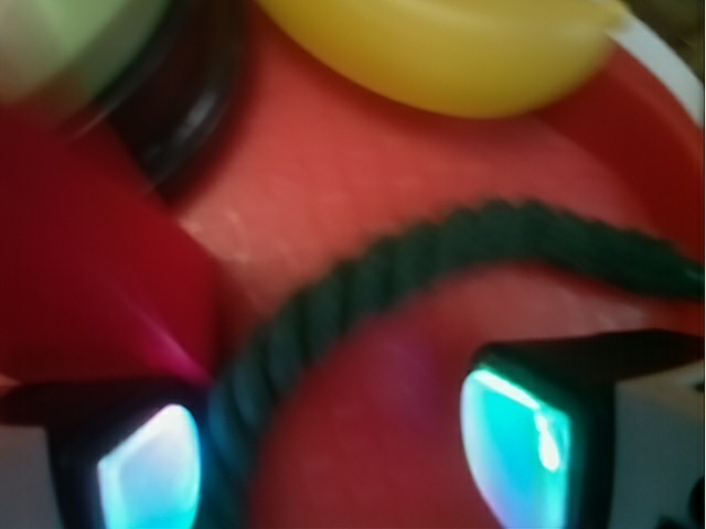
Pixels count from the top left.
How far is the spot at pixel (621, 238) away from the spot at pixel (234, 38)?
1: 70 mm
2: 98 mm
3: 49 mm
2: 98 mm
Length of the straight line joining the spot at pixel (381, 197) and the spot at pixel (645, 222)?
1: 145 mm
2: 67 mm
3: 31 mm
2: 67 mm
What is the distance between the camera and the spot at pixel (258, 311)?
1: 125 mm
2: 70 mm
2: 70 mm
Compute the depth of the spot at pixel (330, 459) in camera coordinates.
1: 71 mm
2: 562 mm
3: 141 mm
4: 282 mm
1: 71 mm
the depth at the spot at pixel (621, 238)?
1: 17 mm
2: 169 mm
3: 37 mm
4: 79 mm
4: 79 mm
